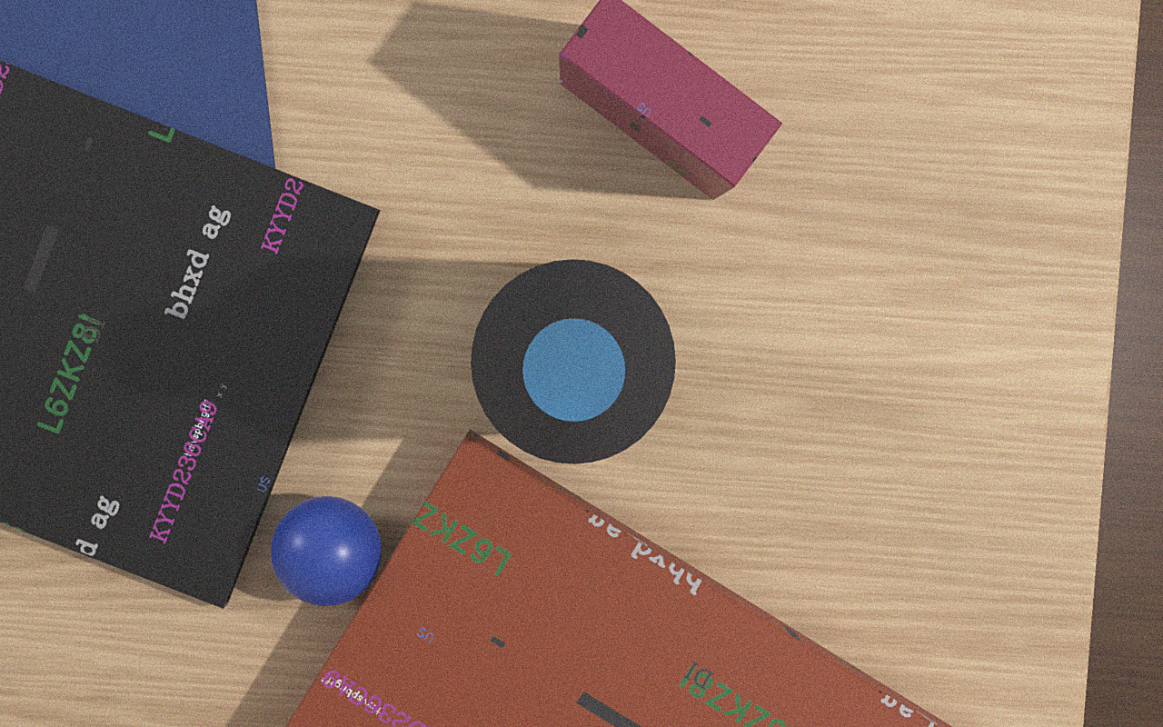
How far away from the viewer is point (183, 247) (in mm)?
678

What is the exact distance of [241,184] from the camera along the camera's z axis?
2.220 ft

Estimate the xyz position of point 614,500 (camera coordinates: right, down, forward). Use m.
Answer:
(0.013, 0.055, 0.697)

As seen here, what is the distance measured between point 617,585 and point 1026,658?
0.173m

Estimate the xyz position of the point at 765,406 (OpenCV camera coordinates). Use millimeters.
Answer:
(74, 17, 696)

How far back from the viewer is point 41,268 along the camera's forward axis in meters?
0.677

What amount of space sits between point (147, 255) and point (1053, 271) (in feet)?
1.182

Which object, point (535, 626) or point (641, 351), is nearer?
point (641, 351)

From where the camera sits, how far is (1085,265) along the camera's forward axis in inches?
27.34

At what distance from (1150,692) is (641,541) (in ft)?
3.570

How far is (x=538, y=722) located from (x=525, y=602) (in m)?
0.047

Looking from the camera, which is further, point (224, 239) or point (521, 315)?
point (224, 239)

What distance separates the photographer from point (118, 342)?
0.679m

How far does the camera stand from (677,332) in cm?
69.4

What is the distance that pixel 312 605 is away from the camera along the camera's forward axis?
0.698m

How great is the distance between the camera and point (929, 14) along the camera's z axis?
68.9 cm
